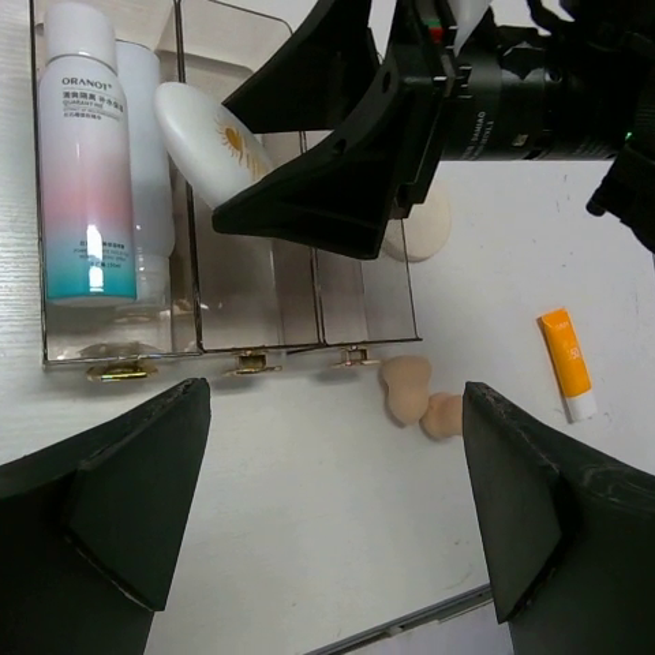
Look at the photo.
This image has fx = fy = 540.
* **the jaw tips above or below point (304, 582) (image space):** Above
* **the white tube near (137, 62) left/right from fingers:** 12.7 centimeters left
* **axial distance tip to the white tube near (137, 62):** 24.7 centimeters
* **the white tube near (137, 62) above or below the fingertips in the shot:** Above
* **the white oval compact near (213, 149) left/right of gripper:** Left
